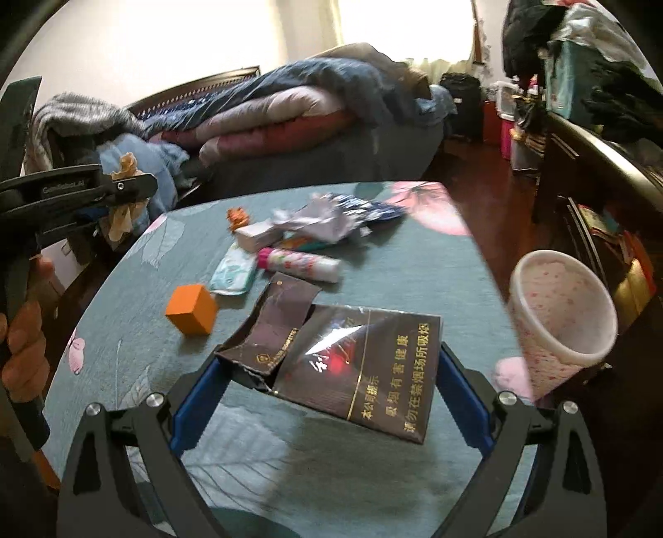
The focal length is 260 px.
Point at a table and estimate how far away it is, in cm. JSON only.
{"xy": [290, 464], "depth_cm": 12.9}
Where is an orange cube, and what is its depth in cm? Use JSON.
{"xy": [193, 304], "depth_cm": 19.8}
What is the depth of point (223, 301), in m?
0.245
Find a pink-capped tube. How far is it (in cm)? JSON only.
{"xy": [298, 263], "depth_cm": 24.0}
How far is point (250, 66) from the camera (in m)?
2.126
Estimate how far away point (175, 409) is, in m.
0.062
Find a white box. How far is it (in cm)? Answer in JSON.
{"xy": [257, 236], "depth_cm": 26.9}
